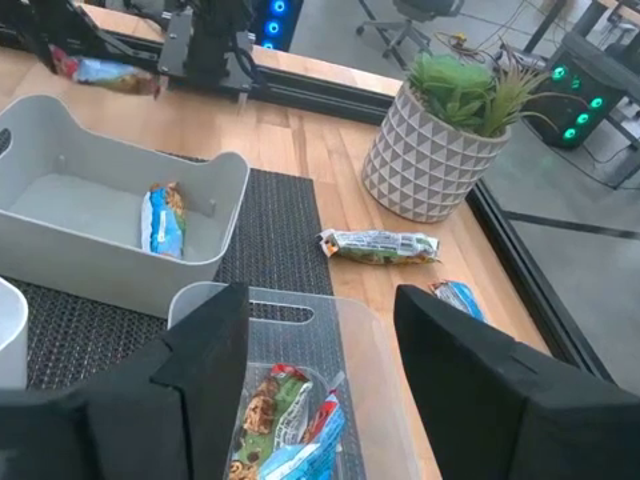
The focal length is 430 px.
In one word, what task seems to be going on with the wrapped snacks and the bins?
Sorting

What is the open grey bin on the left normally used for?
Storing or carrying small items

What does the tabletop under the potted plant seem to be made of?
Light-coloured wood

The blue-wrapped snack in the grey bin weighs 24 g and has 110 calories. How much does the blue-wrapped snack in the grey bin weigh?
The blue-wrapped snack in the grey bin weighs 24 g.

Estimate the true distance between the point at (x=495, y=231) and the held bar near (x=103, y=74). In metres, please. Roughly is fine.
My estimate is 0.5 m.

Give me the depth of the point at (x=575, y=280). In metres, please. Roughly is fine.
Estimated at 2.2 m.

Give me the direct distance from the point at (x=368, y=19) to the point at (x=118, y=108). In metres, please. Roughly is fine.
About 3.8 m, straight-line.

Is the held bar near (x=103, y=74) more in the foreground than the point at (x=432, y=31)? Reply YES or NO.
YES

